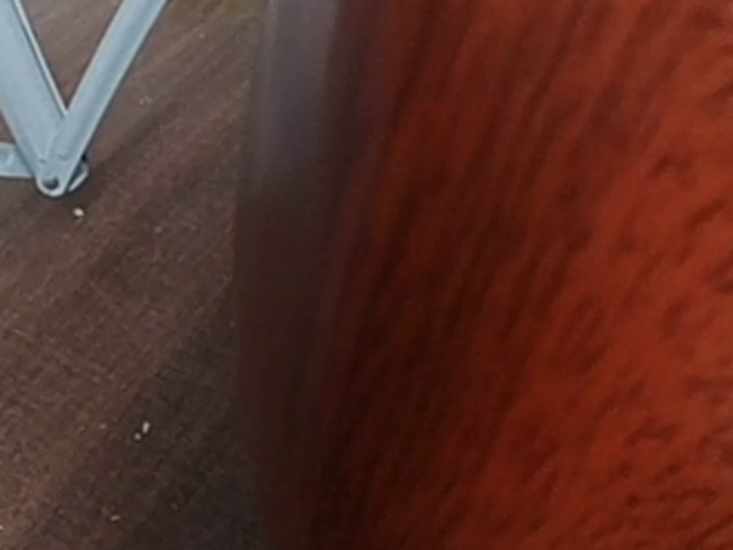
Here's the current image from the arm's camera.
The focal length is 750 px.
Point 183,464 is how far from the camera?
20.2 cm
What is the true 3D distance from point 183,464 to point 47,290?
9.9 cm
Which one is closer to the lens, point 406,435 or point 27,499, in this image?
Point 406,435
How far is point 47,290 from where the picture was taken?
26.0 cm
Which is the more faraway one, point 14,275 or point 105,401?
Point 14,275
